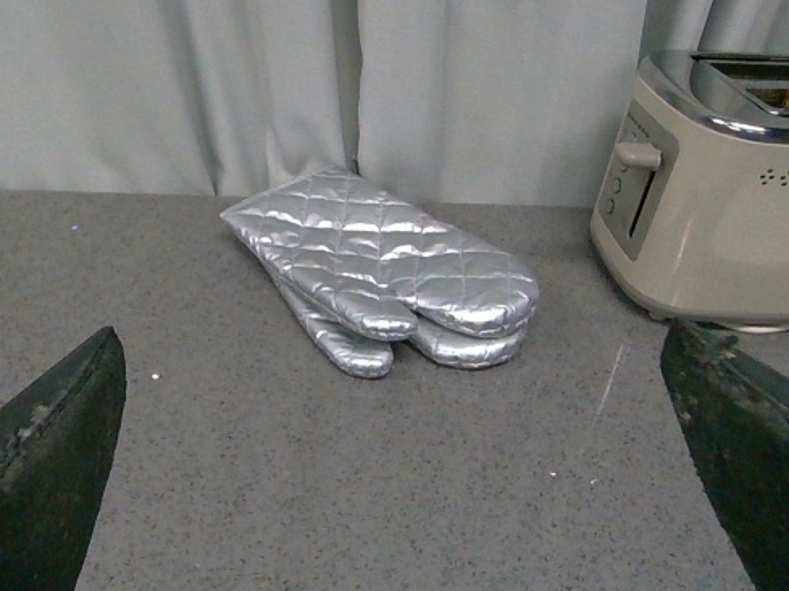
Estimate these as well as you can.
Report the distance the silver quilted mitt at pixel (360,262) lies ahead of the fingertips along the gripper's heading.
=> About 0.381 m along the axis.
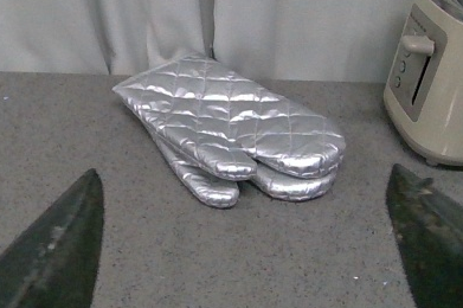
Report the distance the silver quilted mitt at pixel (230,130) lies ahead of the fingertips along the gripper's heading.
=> About 0.370 m along the axis.
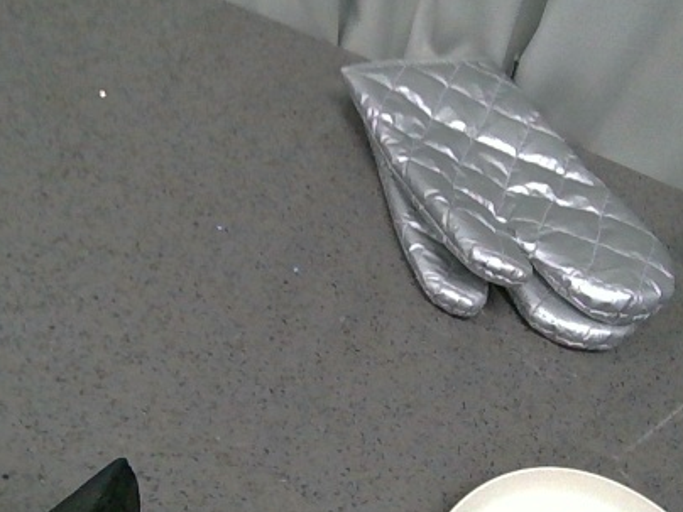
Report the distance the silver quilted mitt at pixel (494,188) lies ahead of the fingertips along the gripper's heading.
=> About 0.395 m along the axis.
